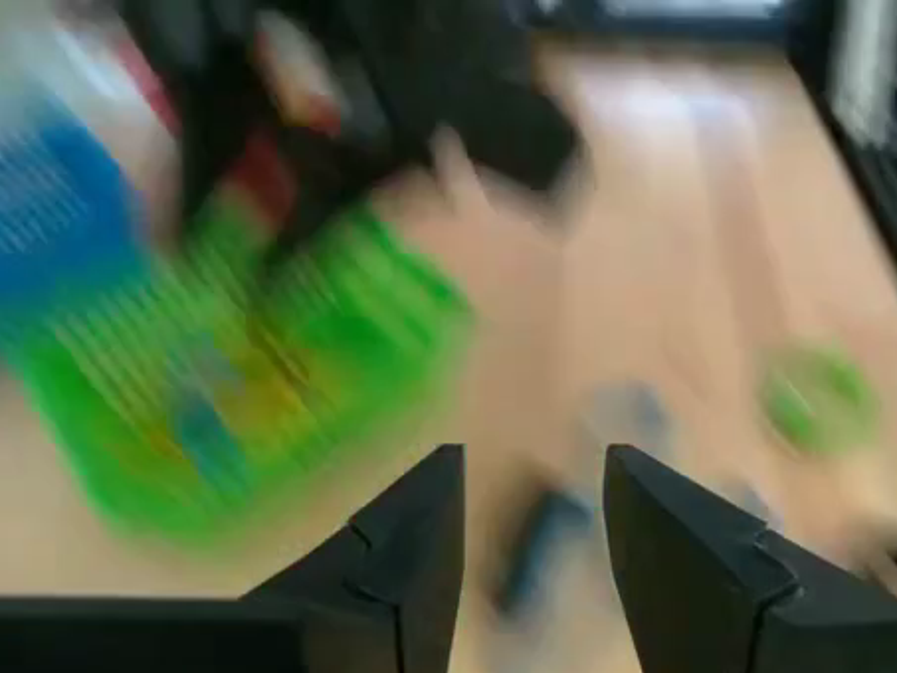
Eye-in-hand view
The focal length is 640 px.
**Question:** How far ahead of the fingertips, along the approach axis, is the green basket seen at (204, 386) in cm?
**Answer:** Something like 15.7 centimetres.

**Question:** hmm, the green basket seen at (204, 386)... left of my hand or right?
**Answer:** I'd say left.

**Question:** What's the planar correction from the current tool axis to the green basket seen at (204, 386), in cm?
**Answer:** Move 12.6 centimetres to the left and 4.8 centimetres down.

